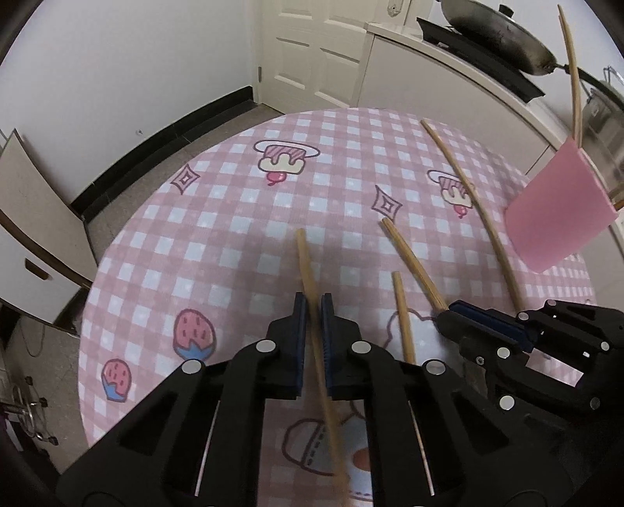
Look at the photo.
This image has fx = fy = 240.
Depth of the surface at (178, 176) minus depth of the surface at (202, 387)?
A) 2.5 centimeters
B) 10.4 centimeters
C) 5.1 centimeters
B)
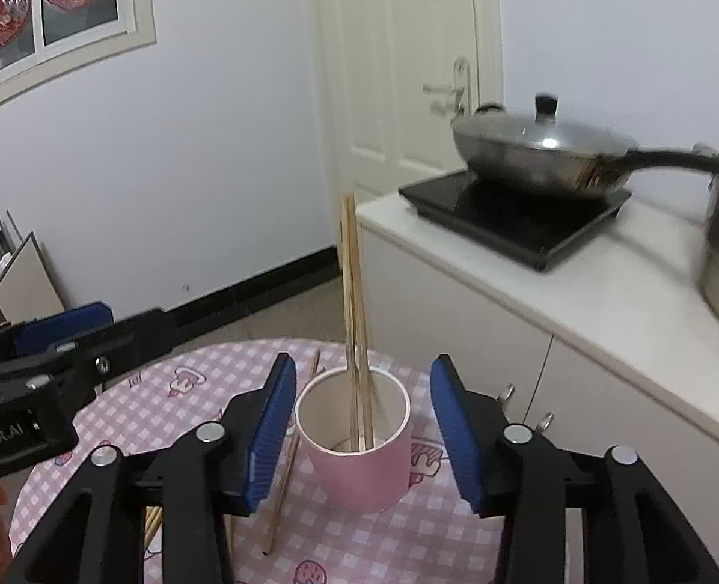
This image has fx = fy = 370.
Depth of the surface at (203, 310) minus depth of the surface at (238, 352)?
A) 68.1 centimeters
B) 122.2 centimeters
C) 21.2 centimeters
D) 38.0 centimeters
B)
